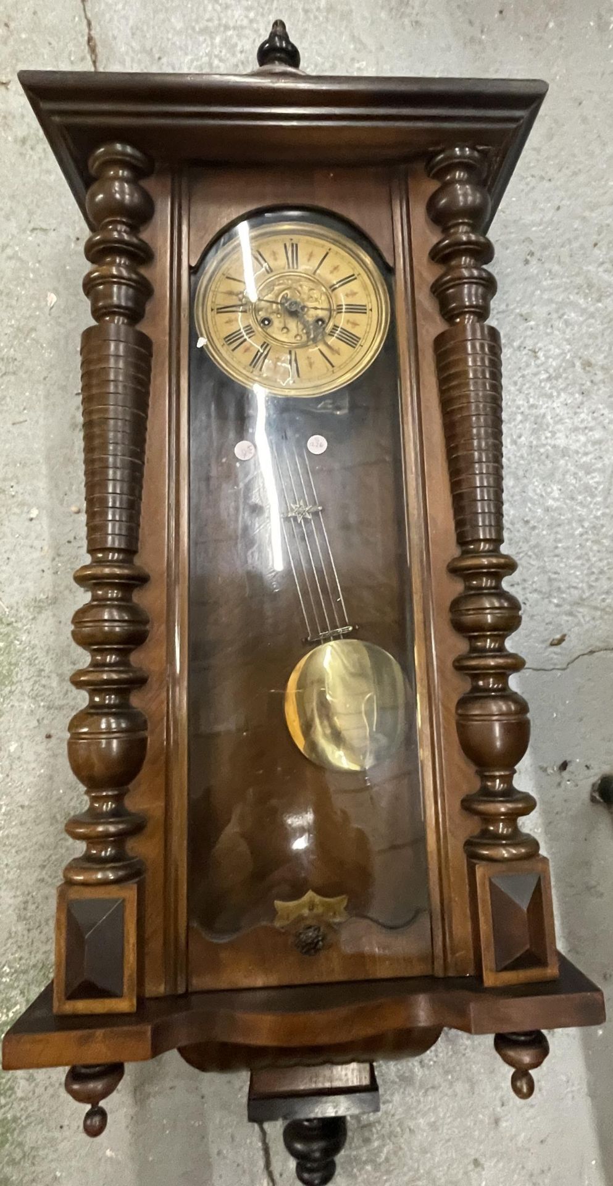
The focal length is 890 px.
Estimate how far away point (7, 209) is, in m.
1.07
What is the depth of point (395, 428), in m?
0.84
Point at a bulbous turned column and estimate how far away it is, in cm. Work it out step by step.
Location: (110, 606)
Endpoints: (96, 1126), (118, 144)
Span in pixels = sqrt((118 - 96)**2 + (1126 - 144)**2) = 982 px
Real span ~ 82.6 cm
Distance from the camera = focal length * real span / span in pixels = 890 * 82.6 / 982 = 74.9 cm
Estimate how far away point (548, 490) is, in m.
1.06
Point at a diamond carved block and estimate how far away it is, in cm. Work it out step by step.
Location: (516, 921)
Endpoints: (512, 862), (520, 982)
Span in pixels = sqrt((520 - 512)**2 + (982 - 862)**2) = 120 px
Real span ~ 9.9 cm
Distance from the camera = focal length * real span / span in pixels = 890 * 9.9 / 120 = 73.4 cm
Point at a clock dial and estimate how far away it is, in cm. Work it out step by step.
Location: (292, 309)
Endpoints: (197, 294), (387, 320)
Span in pixels = sqrt((387 - 197)**2 + (320 - 294)**2) = 192 px
Real span ~ 18.2 cm
Distance from the camera = focal length * real span / span in pixels = 890 * 18.2 / 192 = 84.4 cm
